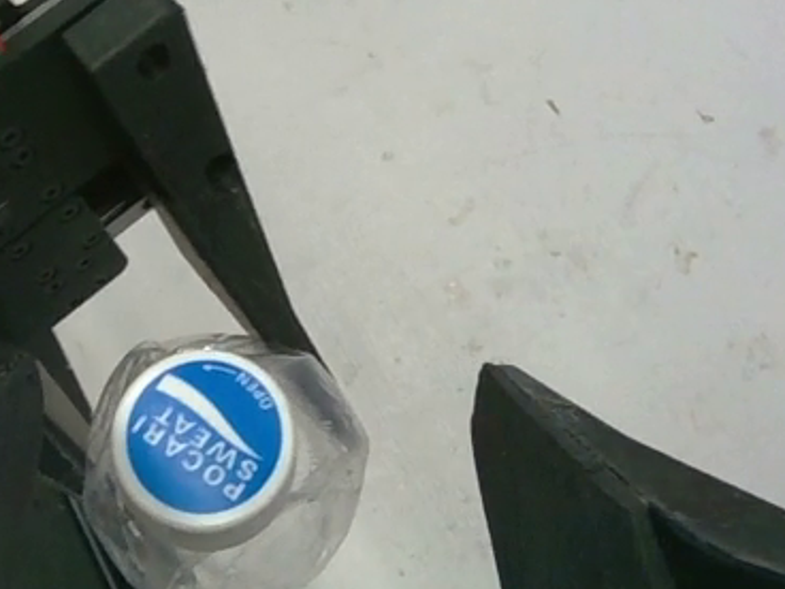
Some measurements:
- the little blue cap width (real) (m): 0.028
